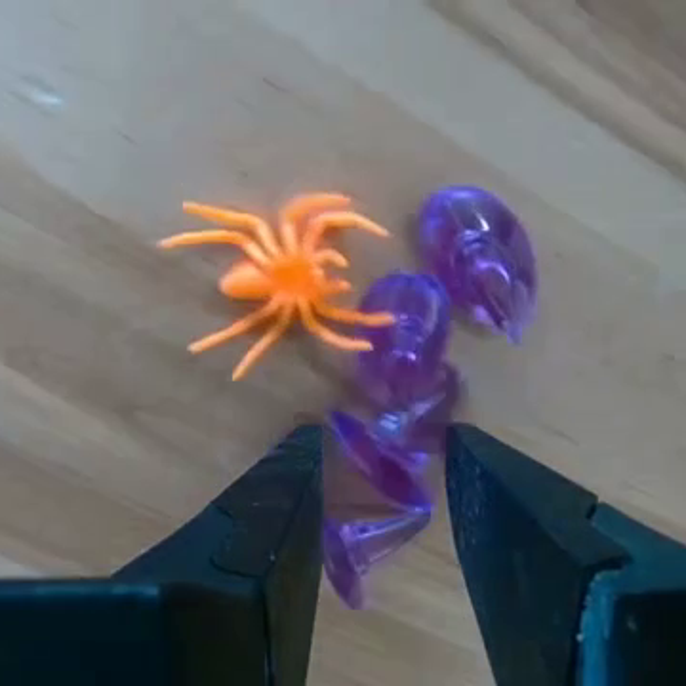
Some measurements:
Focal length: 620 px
From the end effector's own viewpoint, up or down to point at the purple cone at (473, 244)?
Up
Determine how far the end effector tips are from the orange spider.
About 3.7 cm
My fingers vs the purple cone at (473, 244): how far apart, left to right?
Right by 1.0 cm
How far into the scene is the purple cone at (473, 244), counting from the camera?
About 9.1 cm
